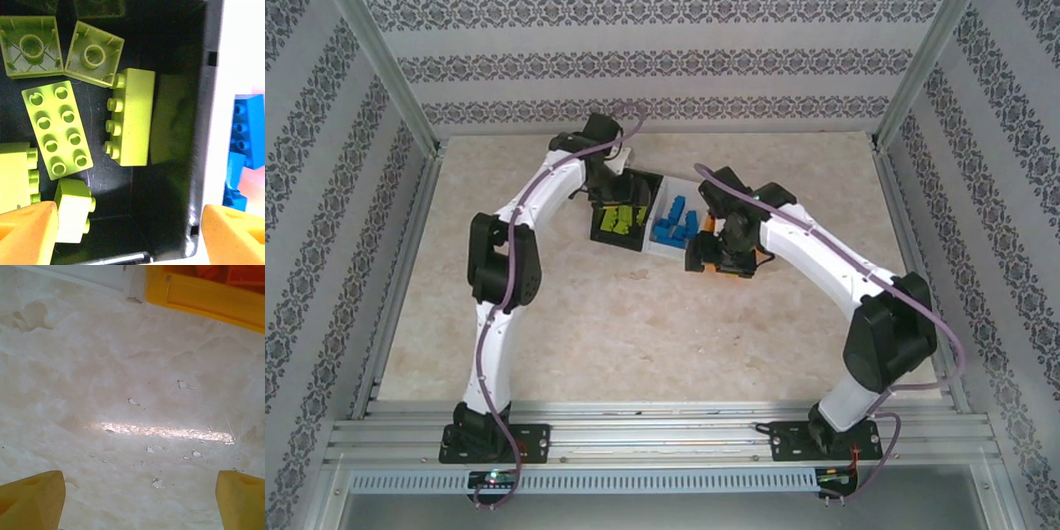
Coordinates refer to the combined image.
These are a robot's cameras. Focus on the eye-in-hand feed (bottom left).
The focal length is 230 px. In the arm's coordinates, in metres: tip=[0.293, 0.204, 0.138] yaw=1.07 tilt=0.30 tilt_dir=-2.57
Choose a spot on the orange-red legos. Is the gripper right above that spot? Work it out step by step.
Orange-red legos: at (255, 269)
Spot straight below the gripper: (175, 392)
Offset right in the image ≈ 0.047 m
Offset up in the image ≈ 0.092 m
Image right, in the arm's axes = (cos(yaw), sin(yaw)) = (cos(1.07), sin(1.07)) = (0.480, 0.877)
Image up, in the arm's axes = (-sin(yaw), cos(yaw)) = (-0.877, 0.480)
Move = offset right * image right + offset up * image up = 0.047 * (0.480, 0.877) + 0.092 * (-0.877, 0.480) = (-0.058, 0.085) m
New position = tip + move = (0.293, 0.204) + (-0.058, 0.085) = (0.235, 0.289) m
Distance to move = sqrt((-0.058)^2 + 0.085^2) = 0.103 m
Lined up (within 0.02 m)? 0.103 >= 0.02, so no
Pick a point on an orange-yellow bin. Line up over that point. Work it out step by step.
Orange-yellow bin: at (232, 306)
Spot straight below the gripper: (175, 392)
Offset right in the image ≈ 0.037 m
Offset up in the image ≈ 0.072 m
Image right, in the arm's axes = (cos(yaw), sin(yaw)) = (cos(1.07), sin(1.07)) = (0.480, 0.877)
Image up, in the arm's axes = (-sin(yaw), cos(yaw)) = (-0.877, 0.480)
Move = offset right * image right + offset up * image up = 0.037 * (0.480, 0.877) + 0.072 * (-0.877, 0.480) = (-0.045, 0.067) m
New position = tip + move = (0.293, 0.204) + (-0.045, 0.067) = (0.248, 0.271) m
Distance to move = sqrt((-0.045)^2 + 0.067^2) = 0.081 m
Lined up already (within 0.02 m)? 0.081 >= 0.02, so no
